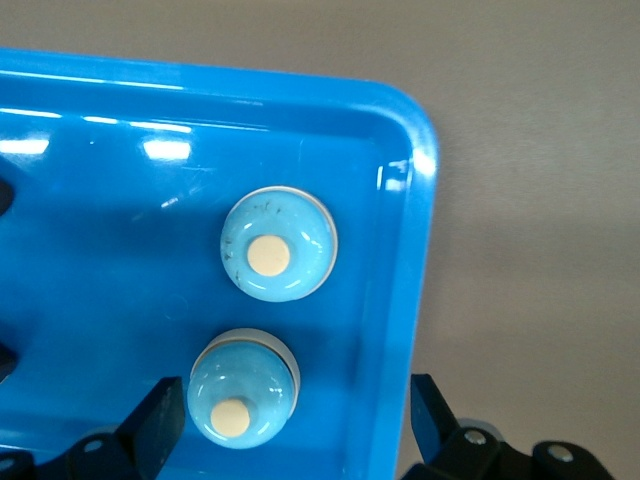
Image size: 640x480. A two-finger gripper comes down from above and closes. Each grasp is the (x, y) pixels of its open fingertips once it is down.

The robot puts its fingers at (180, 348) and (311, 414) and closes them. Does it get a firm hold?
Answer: Yes

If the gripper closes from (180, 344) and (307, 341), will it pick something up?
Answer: No

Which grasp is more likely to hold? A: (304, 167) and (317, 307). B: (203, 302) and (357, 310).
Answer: A

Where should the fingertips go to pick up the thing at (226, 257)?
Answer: [[234, 178], [326, 303]]

